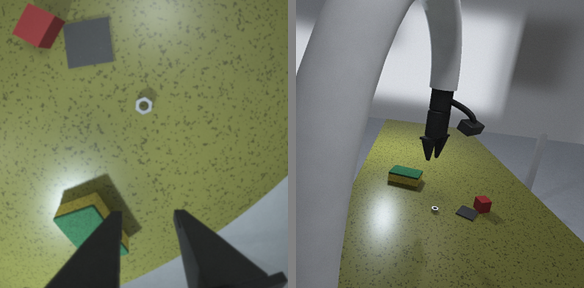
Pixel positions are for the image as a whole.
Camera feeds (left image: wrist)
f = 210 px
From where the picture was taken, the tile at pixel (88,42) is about 7.5 inches away.
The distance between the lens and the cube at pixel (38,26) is 6.1 inches.
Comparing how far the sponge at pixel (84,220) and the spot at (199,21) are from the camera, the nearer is the spot at (199,21).
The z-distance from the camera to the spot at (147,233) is 11.5 inches.
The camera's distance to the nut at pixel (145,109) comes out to 8.6 inches.
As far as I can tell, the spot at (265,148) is 9.9 inches from the camera.
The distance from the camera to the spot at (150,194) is 10.4 inches.
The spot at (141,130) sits 9.2 inches from the camera.
